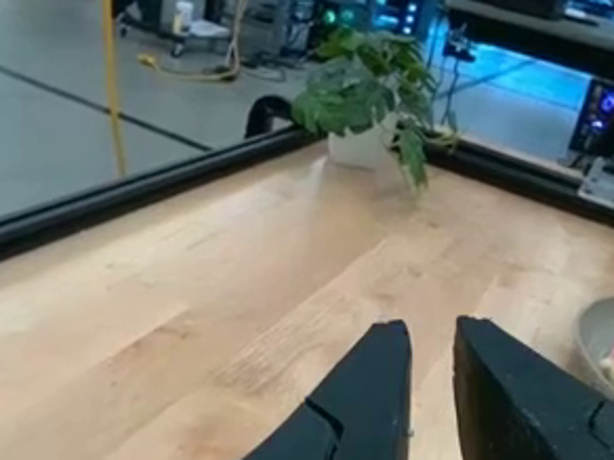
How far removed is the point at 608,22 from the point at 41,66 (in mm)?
2816

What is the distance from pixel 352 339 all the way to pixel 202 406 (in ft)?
0.364

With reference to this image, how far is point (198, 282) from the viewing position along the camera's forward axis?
0.448 m

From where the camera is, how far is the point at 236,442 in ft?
1.067

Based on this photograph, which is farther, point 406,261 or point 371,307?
point 406,261

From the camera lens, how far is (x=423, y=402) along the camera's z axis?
37.5 centimetres

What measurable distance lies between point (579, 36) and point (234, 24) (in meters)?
2.805

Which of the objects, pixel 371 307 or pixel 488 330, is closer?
pixel 488 330

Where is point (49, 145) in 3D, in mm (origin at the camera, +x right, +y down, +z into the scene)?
(-920, -304, 2521)

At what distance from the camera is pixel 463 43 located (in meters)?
1.193

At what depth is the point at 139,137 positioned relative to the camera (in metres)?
2.691

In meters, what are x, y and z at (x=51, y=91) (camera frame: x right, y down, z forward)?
(-1.106, -0.606, 3.047)

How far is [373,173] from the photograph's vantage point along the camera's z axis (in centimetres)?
69.1

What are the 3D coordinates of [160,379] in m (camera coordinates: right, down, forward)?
(-0.074, 0.076, 0.357)

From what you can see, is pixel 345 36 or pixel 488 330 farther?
pixel 345 36

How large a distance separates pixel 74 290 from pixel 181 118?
268.8 cm

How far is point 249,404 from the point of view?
351mm

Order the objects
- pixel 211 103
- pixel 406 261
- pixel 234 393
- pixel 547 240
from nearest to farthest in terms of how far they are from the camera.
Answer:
pixel 234 393 → pixel 406 261 → pixel 547 240 → pixel 211 103

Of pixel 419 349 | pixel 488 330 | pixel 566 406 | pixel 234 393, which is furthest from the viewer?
pixel 419 349

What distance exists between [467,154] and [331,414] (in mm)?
719

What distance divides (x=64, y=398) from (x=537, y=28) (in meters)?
1.004

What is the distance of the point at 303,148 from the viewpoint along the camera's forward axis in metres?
0.723

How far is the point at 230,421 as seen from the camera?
1.107ft
